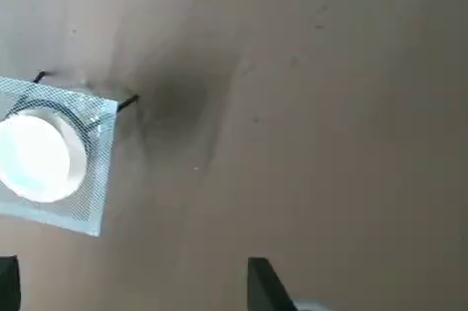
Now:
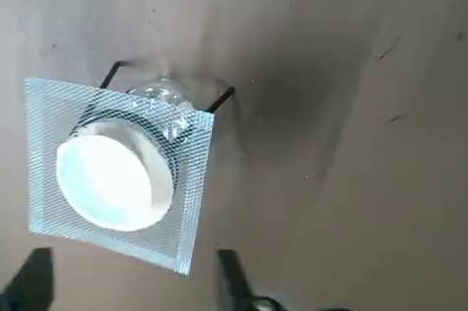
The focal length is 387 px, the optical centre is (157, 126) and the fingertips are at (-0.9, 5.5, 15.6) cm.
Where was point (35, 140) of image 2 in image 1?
out of view
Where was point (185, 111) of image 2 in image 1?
[99, 102]
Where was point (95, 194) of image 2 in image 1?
[23, 167]
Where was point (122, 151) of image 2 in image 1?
[48, 131]
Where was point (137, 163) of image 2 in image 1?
[59, 140]
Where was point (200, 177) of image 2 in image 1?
[107, 154]
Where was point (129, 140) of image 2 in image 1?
[54, 122]
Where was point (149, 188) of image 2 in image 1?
[68, 162]
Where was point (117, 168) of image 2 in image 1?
[42, 144]
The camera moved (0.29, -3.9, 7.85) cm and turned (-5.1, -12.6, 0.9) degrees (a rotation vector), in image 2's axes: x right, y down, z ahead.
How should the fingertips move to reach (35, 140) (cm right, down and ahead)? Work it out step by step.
In image 1: out of view, so can't triangulate
Depth ≈ 26.9 cm
Right of the camera = (x - centre x) · depth / focal length = (35 - 157) · 26.9 / 387 = -8.5 cm
Down from the camera = (y - centre y) · depth / focal length = (140 - 126) · 26.9 / 387 = 1.0 cm
Offset = (right, down, depth) - fingertips = (-8.5, 1.0, 26.9) - (-0.9, 5.5, 15.6) = (-7.6, -4.5, 11.3) cm
Between the fingers? no
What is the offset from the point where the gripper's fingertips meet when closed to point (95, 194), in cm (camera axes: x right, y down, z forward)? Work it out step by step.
In image 1: (23, 167)
Lens distortion: small
Without the rotation = (23, 167) rotated by (5.1, 12.6, -0.9) degrees = (114, 132)
Parallax in y = 132 - 194 = -62 px
Pixels from centre = 132 - 126 = 6 px
Depth = (focal length · move down - pixels from centre · move ahead) / parallax = (387 · (-3.9) - 6 · 7.85) / (-62) = (-1509.3 - 47.1) / (-62) = -1556.4 / (-62) = 25.1 cm
Right of the camera = (x - centre x) · depth / focal length = (95 - 157) · 25.1 / 387 = -4.0 cm
Down from the camera = (y - centre y) · depth / focal length = (194 - 126) · 25.1 / 387 = 4.4 cm
Offset = (right, down, depth) - fingertips = (-4.0, 4.4, 25.1) - (-0.9, 5.5, 15.6) = (-3.1, -1.1, 9.5) cm
Between the fingers? no
